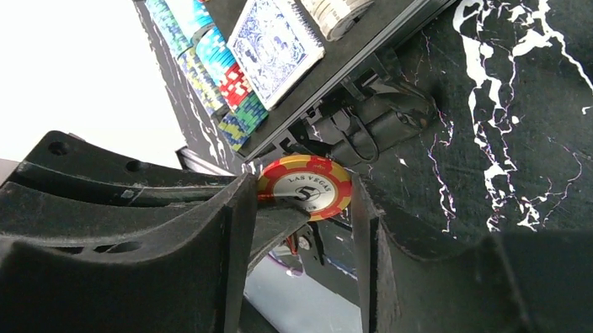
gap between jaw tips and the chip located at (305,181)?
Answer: From the fingertips, the distance to the chip located at (305,181) comes to 0.2 inches.
